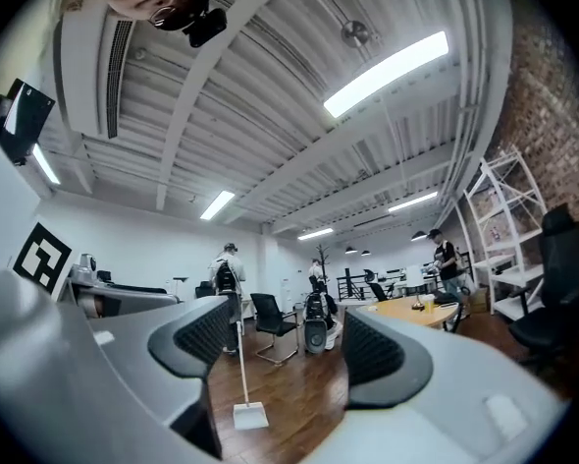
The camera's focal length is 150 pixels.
Question: Compute the depth of the point at column 252, row 185 in camera coordinates. Tell me briefly.
Answer: Maybe 2.80 metres.

Question: Compute the depth of the point at column 183, row 119 in camera coordinates. Tell me briefly.
Answer: Maybe 1.05 metres.

Question: Compute the depth of the point at column 161, row 255 in camera coordinates. Tell me briefly.
Answer: Maybe 2.53 metres.

Question: Compute the depth of the point at column 331, row 240 in camera coordinates. Tell me briefly.
Answer: Maybe 5.80 metres.

Question: Compute the depth of the point at column 175, row 192 in camera coordinates. Tell me briefly.
Answer: Maybe 2.61 metres.

